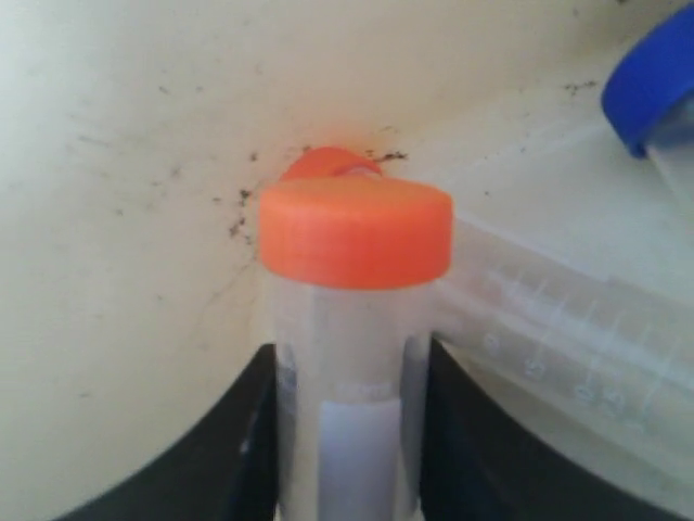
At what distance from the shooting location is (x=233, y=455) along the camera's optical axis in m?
0.07

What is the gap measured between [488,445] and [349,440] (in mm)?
22

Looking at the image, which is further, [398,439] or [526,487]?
[398,439]

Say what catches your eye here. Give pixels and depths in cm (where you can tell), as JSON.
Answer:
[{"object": "blue cap", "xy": [650, 88]}, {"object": "orange cap", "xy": [356, 230], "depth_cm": 7.8}]

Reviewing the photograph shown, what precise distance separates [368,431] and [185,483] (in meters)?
0.03

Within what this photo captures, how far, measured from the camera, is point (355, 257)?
7.8 centimetres

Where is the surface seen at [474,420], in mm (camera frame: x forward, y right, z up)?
(85, 20, -29)

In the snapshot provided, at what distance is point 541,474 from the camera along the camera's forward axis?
0.07 meters

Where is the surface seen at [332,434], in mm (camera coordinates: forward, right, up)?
(86, -2, -32)

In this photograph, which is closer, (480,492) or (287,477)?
(480,492)

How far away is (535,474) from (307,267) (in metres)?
0.04

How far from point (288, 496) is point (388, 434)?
2.4 centimetres

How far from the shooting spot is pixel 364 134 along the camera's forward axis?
0.16 metres

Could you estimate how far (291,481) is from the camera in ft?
0.31

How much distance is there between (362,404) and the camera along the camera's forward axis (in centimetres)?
8.6

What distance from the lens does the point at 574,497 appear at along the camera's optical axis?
6.4 cm

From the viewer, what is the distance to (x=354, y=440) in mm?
86
